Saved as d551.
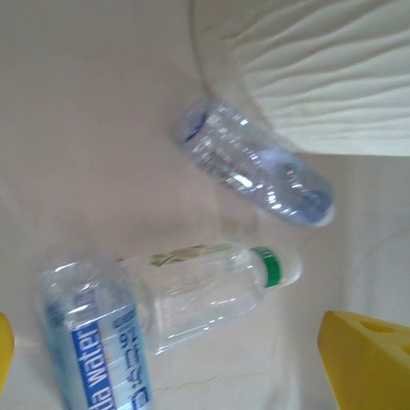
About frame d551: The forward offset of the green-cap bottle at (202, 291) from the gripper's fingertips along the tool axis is 11cm.
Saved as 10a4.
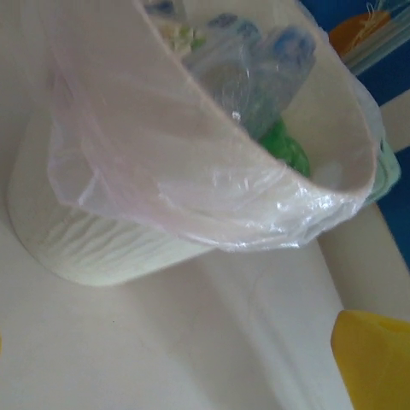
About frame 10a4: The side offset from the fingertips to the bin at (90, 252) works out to 7cm left.
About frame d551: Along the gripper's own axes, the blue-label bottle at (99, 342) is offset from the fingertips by 4cm left, 8cm down and 7cm forward.
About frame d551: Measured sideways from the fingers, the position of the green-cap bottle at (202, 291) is 3cm right.
